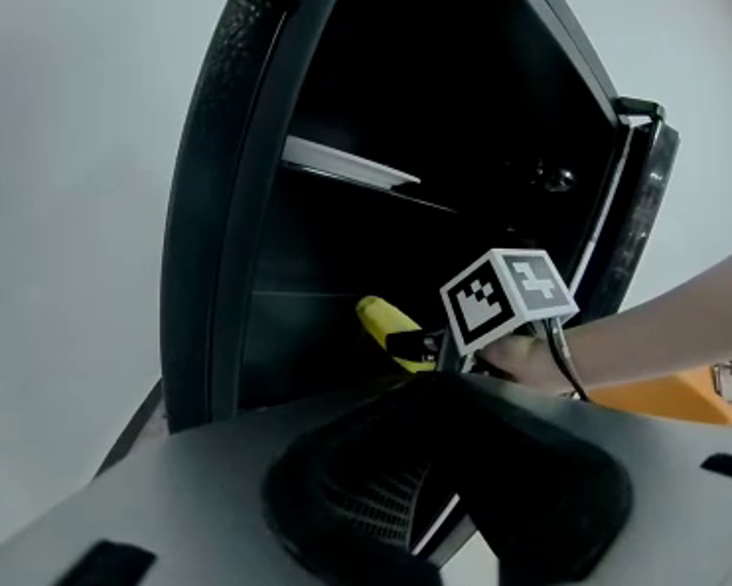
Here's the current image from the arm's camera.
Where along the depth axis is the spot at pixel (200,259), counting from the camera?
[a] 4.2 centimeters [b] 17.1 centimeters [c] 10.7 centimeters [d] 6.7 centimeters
c
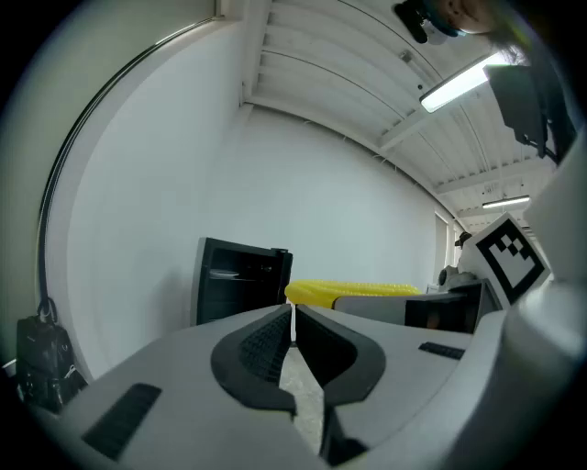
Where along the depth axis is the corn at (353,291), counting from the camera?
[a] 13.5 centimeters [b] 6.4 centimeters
a
